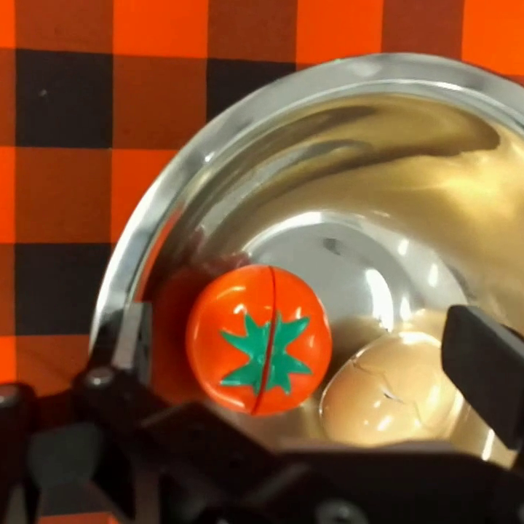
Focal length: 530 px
Question: How much jaw opening does the tomato require? Round it. Don't use digits.
Answer: two inches

Question: Checking: how far is the brown egg from my camera right now? Round it. Don't use digits.
Answer: nine inches

Question: Which has the lower depth value, the tomato or the shiny silver bowl?
Answer: the shiny silver bowl

Question: How far is the tomato @ (x=237, y=349) from the shiny silver bowl @ (x=368, y=73)? Round it. Don't use digits.
Answer: four inches

